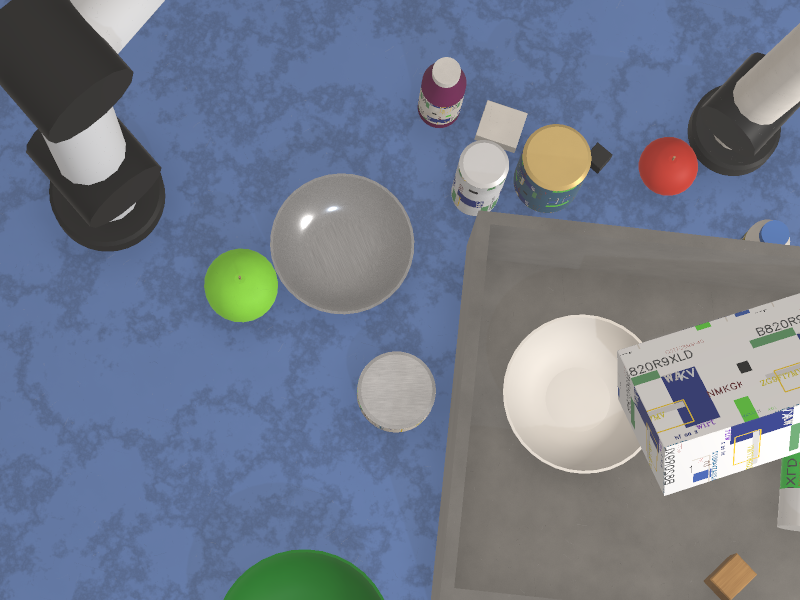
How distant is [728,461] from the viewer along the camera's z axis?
6.839 ft

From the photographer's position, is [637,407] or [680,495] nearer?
[637,407]

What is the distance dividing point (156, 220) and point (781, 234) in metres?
0.68

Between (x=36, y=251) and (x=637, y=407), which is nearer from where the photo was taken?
(x=637, y=407)

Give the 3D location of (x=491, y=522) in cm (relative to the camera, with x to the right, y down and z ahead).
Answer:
(9.9, 24.1, 223.1)

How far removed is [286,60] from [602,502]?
60.6 cm

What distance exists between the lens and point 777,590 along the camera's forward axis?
2230 millimetres

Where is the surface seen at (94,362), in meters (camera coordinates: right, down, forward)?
(-0.333, 0.068, 2.249)

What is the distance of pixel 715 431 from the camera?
203.6 cm

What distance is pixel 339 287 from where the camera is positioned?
227.1 cm

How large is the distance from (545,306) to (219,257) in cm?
36.4

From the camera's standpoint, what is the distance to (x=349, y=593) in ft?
7.19

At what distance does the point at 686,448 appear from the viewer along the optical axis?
2041 millimetres

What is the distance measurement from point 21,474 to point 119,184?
36.1 centimetres

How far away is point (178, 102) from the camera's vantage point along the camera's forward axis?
90.88 inches

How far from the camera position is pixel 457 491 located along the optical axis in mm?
2068
